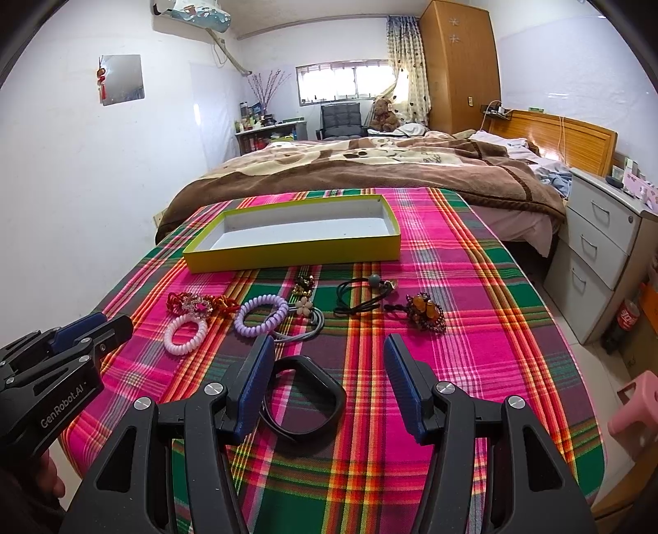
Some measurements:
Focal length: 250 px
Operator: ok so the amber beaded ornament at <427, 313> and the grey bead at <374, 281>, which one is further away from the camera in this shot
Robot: The grey bead is more distant.
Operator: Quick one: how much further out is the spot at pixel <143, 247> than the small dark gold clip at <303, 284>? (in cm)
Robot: It's 111.3 cm deeper.
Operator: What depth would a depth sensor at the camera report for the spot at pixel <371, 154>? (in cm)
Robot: Looks like 110.1 cm.
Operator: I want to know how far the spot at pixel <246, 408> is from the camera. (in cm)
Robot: I'd say 7.1 cm.
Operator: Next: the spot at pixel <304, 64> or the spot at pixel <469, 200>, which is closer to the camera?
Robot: The spot at pixel <469, 200> is closer.
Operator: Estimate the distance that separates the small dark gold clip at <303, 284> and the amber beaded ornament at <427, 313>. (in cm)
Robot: Roughly 12.5 cm in a straight line.
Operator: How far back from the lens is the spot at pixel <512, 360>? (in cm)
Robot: The depth is 15.6 cm.
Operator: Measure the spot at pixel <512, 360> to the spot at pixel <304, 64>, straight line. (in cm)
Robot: My estimate is 336.5 cm.
